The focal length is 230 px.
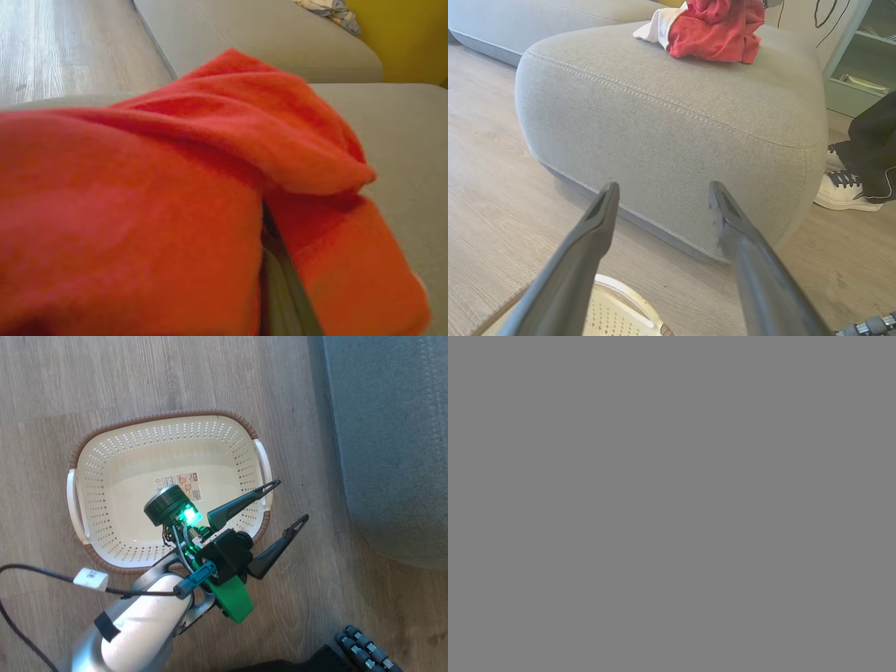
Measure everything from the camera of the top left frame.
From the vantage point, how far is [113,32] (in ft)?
3.581

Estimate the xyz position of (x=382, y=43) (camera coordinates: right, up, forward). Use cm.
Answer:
(49.3, 38.8, 66.7)

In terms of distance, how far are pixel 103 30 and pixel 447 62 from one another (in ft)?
4.484

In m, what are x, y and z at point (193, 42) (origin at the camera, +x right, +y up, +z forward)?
(-0.081, 0.336, 0.622)

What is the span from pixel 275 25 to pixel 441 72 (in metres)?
0.598

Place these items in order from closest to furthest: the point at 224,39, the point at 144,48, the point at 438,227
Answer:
the point at 438,227 < the point at 224,39 < the point at 144,48

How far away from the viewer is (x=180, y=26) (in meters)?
0.685

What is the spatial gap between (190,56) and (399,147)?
1.843 ft

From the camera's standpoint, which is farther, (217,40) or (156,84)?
(156,84)

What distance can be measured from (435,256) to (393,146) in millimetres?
169

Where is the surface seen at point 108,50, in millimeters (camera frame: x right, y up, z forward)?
(-482, 491, 993)

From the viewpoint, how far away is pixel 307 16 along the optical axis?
2.101 feet

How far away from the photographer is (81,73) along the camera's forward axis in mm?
875

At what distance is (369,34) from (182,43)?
1.943 feet

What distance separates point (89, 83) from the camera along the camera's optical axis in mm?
850

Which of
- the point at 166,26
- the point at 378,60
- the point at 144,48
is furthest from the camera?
the point at 144,48

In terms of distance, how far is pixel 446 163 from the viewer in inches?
12.33

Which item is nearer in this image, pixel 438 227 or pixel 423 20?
pixel 438 227

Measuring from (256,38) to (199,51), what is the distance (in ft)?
0.548

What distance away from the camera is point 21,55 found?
881 mm

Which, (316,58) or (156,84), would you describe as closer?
(316,58)

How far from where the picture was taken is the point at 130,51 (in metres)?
1.014

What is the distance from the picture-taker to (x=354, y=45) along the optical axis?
0.602 m
